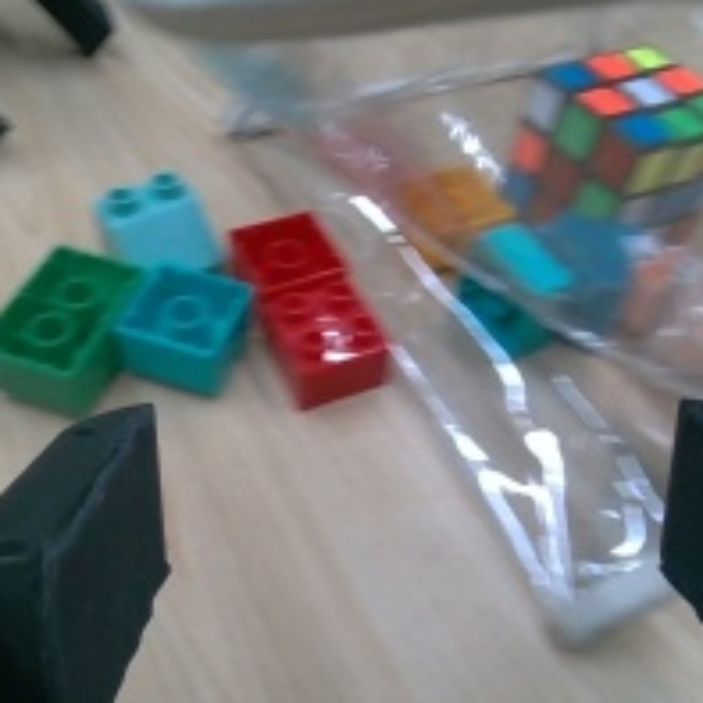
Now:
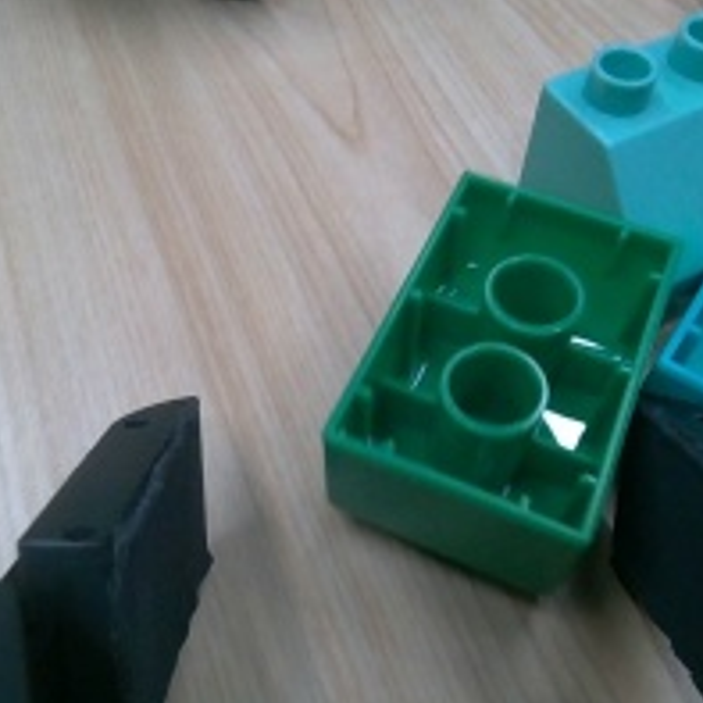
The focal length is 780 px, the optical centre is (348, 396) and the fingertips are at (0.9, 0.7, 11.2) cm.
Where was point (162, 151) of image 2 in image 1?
out of view
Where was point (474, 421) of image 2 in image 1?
[41, 341]
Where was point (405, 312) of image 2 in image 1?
[17, 302]
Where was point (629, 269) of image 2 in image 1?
[122, 280]
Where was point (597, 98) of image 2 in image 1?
[109, 208]
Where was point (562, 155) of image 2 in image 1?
[105, 233]
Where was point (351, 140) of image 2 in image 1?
[34, 231]
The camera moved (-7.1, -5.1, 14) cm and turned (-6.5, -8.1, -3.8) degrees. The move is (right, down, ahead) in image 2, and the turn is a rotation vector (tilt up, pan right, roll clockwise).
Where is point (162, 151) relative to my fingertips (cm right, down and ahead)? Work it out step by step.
Match in image 1: out of view, so can't triangulate
Depth by eye ≈ 14.8 cm
Right of the camera = (x - centre x) · depth / focal length = (162 - 348) · 14.8 / 780 = -3.5 cm
Down from the camera = (y - centre y) · depth / focal length = (151 - 396) · 14.8 / 780 = -4.6 cm
Offset = (right, down, depth) - fingertips = (-3.5, -4.6, 14.8) - (0.9, 0.7, 11.2) = (-4.4, -5.3, 3.6) cm
Is that point where the fingertips would close? no
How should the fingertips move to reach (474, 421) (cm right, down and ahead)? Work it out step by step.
Match in image 1: (41, 341)
Lens distortion: small
Without the rotation = (41, 341) rotated by (6.5, 8.1, 3.8) degrees = (166, 239)
Shift in x = 166 - 474 = -308 px
Pixels from centre = 166 - 348 = -182 px
Depth = (focal length · move right - pixels from centre · move ahead) / shift = (780 · (-7.1) - (-182) · 14) / (-308) = (-5538 - (-2548)) / (-308) = -2990 / (-308) = 9.7 cm
Right of the camera = (x - centre x) · depth / focal length = (474 - 348) · 9.7 / 780 = 1.6 cm
Down from the camera = (y - centre y) · depth / focal length = (421 - 396) · 9.7 / 780 = 0.3 cm
Offset = (right, down, depth) - fingertips = (1.6, 0.3, 9.7) - (0.9, 0.7, 11.2) = (0.7, -0.4, -1.5) cm
Is that point where the fingertips would close? yes
